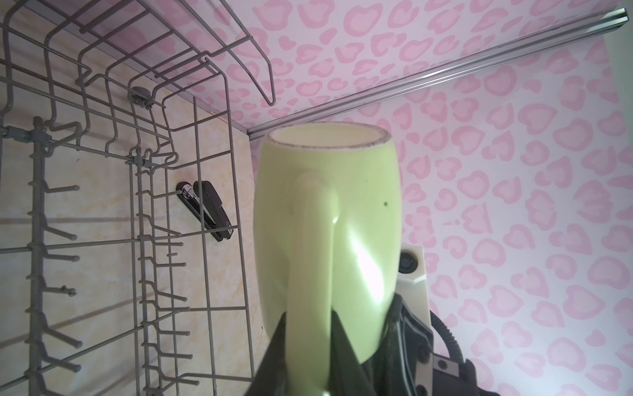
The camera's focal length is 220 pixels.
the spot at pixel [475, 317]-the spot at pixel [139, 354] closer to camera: spot at pixel [139, 354]
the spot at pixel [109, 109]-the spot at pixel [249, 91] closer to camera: spot at pixel [109, 109]
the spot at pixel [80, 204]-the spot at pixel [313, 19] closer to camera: spot at pixel [80, 204]
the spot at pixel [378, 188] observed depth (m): 0.08
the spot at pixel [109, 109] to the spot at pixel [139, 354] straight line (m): 0.34
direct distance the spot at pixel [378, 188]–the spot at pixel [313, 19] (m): 0.44
